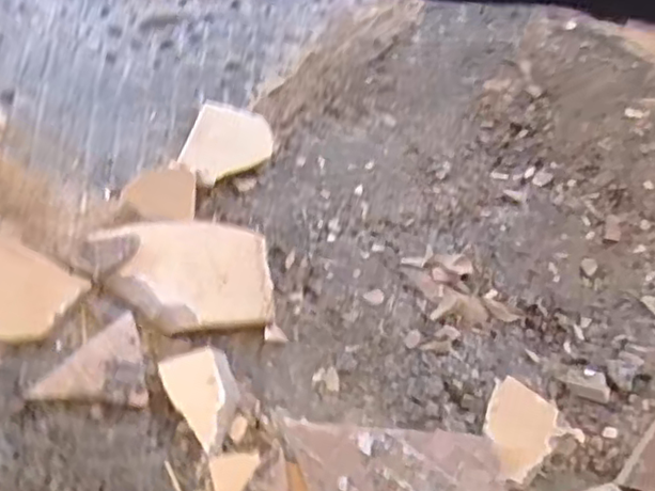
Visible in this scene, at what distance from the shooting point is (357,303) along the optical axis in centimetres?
53.2

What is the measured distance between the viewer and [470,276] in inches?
21.53

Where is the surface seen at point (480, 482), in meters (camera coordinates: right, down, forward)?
(0.099, 0.155, 0.460)

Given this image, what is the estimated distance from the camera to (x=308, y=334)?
0.521 m

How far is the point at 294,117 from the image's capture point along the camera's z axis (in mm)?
602

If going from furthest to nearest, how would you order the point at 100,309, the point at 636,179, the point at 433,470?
the point at 636,179 → the point at 100,309 → the point at 433,470

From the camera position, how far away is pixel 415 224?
1.863ft

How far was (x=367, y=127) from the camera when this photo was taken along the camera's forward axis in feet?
1.990

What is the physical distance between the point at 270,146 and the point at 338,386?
0.206m

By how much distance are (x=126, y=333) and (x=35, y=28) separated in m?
0.315

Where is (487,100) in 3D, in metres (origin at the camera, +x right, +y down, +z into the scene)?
(0.141, -0.128, 0.627)

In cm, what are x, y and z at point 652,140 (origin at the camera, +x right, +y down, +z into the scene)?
(28.2, -9.1, 62.2)

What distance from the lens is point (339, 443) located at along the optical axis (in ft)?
1.534

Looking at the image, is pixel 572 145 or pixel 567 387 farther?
pixel 572 145

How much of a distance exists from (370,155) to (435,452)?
0.817ft

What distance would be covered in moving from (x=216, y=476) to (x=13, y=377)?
0.164 meters

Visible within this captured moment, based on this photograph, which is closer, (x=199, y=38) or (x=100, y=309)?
(x=100, y=309)

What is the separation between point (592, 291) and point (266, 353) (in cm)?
25.6

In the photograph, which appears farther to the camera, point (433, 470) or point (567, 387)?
point (567, 387)

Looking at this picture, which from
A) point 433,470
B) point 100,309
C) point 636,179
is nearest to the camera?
point 433,470

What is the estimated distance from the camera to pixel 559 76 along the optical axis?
25.45 inches

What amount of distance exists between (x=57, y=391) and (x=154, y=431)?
0.236 feet

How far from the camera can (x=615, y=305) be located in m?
0.547
